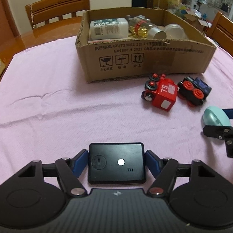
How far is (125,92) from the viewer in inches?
8.37

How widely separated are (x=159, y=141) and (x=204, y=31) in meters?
3.479

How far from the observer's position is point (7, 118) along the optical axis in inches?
7.49

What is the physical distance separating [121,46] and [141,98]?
87 millimetres

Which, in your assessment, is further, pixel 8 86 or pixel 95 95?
pixel 8 86

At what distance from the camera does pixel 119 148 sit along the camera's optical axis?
0.151 meters

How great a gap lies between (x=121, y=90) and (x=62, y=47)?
217 mm

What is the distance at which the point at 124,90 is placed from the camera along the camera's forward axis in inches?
8.46

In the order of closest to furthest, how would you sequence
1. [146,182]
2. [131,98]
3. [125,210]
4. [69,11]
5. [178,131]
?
1. [125,210]
2. [146,182]
3. [178,131]
4. [131,98]
5. [69,11]

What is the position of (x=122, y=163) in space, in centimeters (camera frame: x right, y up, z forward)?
(0.6, -5.2, 14.1)

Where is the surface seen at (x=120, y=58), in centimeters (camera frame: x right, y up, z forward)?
(0.5, 8.7, 19.0)

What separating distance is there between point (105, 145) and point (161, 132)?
8.1cm

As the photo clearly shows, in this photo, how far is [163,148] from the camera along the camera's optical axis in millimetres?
165

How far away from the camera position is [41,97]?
21.1 centimetres

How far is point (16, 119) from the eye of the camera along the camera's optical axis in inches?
7.43

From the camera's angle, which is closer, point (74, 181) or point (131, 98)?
point (74, 181)

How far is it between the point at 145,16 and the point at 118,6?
1.775 meters

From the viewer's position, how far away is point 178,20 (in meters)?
0.266

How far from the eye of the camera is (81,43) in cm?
18.1

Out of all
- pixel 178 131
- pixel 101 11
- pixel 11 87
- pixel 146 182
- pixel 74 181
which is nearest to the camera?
pixel 74 181

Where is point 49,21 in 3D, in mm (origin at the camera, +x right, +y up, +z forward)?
(-408, 583, 580)

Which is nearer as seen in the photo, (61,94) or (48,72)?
(61,94)

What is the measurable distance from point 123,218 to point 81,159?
0.088 m
